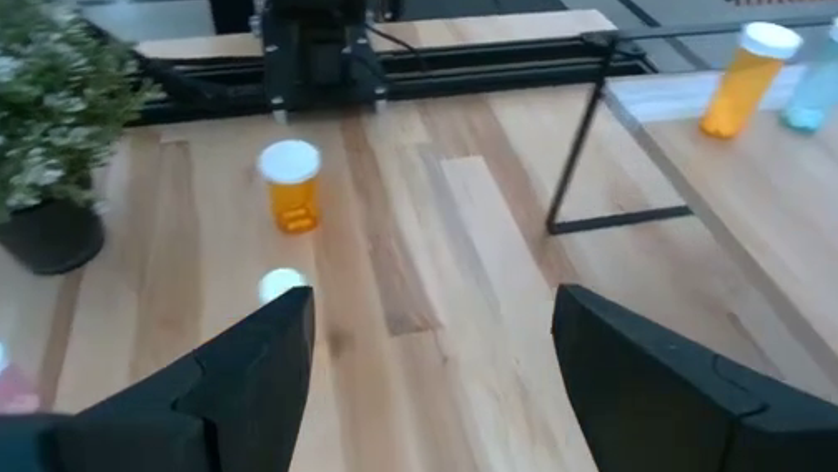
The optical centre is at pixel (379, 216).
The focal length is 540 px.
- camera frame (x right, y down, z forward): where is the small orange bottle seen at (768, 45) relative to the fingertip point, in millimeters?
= (185, -107, 165)
